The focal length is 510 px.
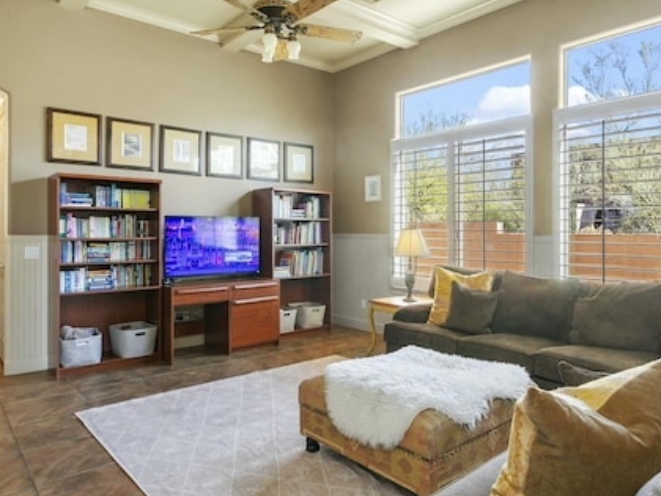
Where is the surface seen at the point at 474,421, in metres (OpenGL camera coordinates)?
(0.66, -0.80, -2.29)

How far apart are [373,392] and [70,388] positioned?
2820 mm

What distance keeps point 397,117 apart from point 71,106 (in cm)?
331

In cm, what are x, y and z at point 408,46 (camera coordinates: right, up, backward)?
(86, 219, -551)

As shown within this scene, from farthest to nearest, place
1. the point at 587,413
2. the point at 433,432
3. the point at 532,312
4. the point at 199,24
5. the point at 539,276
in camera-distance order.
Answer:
1. the point at 199,24
2. the point at 539,276
3. the point at 532,312
4. the point at 433,432
5. the point at 587,413

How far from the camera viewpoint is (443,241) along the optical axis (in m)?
5.19

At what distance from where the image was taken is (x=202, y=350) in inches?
210

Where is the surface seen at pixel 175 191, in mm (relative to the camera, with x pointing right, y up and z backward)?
(-1602, 587, -5369)

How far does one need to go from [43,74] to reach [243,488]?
159 inches

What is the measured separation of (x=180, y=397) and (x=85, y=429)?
70 cm

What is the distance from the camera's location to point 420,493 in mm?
2175

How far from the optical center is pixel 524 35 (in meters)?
4.51

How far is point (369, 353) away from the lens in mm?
4872

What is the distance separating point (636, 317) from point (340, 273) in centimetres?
385

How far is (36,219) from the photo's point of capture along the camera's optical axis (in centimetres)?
460

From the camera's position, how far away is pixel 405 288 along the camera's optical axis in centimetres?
566

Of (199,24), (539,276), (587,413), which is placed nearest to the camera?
(587,413)

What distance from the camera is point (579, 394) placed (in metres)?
1.26

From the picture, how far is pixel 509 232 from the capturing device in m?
4.63

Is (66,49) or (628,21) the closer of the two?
(628,21)

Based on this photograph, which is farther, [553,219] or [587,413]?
[553,219]

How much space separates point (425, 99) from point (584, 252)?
2464 millimetres

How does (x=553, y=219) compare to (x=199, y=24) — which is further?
(x=199, y=24)
